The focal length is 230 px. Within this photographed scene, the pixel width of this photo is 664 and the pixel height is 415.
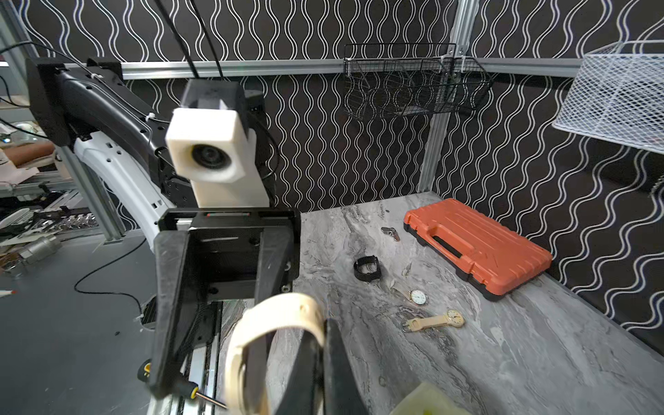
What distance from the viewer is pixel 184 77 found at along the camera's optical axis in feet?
1.76

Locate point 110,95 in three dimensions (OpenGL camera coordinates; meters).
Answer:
(-0.258, 0.123, -0.283)

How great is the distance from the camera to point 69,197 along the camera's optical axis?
0.81 metres

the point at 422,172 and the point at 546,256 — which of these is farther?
the point at 422,172

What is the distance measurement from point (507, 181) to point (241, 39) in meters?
0.76

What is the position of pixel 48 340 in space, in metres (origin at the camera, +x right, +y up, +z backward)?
(-0.482, -0.227, -0.409)

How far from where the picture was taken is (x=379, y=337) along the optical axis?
1.376 ft

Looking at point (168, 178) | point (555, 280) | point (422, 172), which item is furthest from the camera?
point (422, 172)

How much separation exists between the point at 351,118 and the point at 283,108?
211 mm

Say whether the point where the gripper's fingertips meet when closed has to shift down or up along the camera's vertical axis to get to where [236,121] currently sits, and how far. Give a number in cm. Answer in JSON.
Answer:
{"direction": "up", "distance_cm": 8.8}

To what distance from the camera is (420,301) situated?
1.547ft

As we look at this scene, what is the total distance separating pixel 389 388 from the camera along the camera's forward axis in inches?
13.97

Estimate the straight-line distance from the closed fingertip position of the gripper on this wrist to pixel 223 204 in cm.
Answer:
12.0

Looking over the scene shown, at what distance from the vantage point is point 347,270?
0.55 meters

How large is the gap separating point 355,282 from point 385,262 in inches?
3.90

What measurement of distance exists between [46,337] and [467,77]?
1116 millimetres

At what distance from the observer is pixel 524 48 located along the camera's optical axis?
0.54m

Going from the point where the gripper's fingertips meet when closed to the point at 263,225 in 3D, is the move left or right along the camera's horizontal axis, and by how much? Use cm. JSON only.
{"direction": "left", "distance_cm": 4.2}

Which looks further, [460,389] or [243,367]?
[460,389]

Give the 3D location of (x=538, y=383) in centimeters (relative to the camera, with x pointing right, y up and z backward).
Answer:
(33.9, -26.1, -36.1)

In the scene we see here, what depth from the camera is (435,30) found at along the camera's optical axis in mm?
655

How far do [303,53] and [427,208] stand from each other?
1.677 feet

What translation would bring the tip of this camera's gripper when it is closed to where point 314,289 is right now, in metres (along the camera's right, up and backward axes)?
(-0.016, -0.125, -0.409)

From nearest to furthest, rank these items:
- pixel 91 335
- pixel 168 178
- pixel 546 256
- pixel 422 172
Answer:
pixel 168 178 → pixel 91 335 → pixel 546 256 → pixel 422 172

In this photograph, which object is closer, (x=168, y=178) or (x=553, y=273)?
(x=168, y=178)

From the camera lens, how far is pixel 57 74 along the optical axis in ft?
0.92

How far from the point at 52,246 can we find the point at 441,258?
0.97 meters
